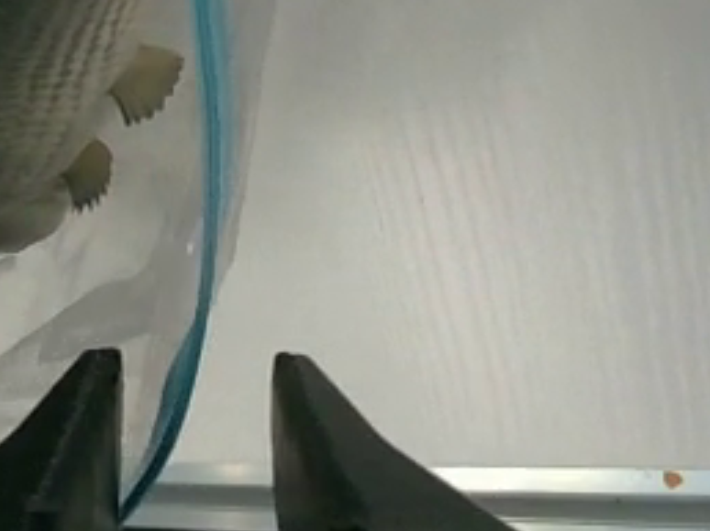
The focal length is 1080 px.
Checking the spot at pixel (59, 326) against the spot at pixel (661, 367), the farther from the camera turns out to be the spot at pixel (59, 326).
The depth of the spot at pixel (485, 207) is 266mm.
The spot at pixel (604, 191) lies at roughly 254mm from the camera.
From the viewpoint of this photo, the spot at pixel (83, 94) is 182mm away.
